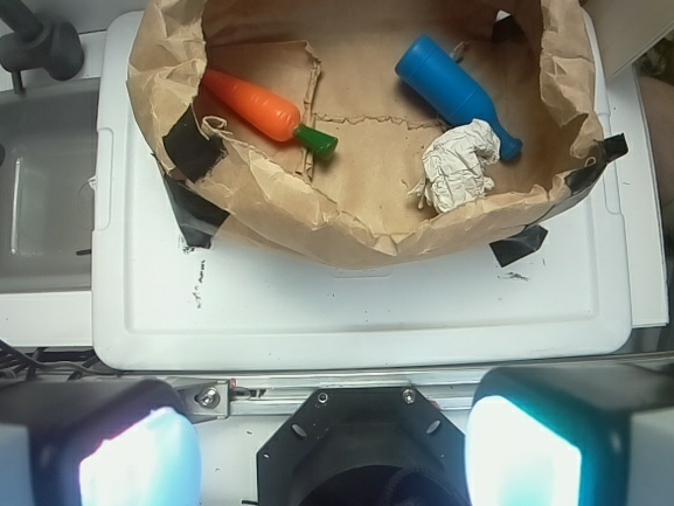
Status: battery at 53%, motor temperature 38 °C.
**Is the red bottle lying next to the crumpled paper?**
The bottle next to the crumpled paper is blue, not red.

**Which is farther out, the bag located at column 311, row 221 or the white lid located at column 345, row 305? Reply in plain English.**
Between the white lid located at column 345, row 305 and the bag located at column 311, row 221, the one that lies farther from the camera is the white lid.

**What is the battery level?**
53%

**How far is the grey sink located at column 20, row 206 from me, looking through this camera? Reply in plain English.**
The grey sink located at column 20, row 206 sits 36.7 centimetres from the camera.

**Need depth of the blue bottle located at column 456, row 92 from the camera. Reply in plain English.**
The blue bottle located at column 456, row 92 appears at a camera distance of 27.4 centimetres.

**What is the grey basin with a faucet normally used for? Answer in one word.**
Washing

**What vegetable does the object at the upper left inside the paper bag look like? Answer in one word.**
Carrot

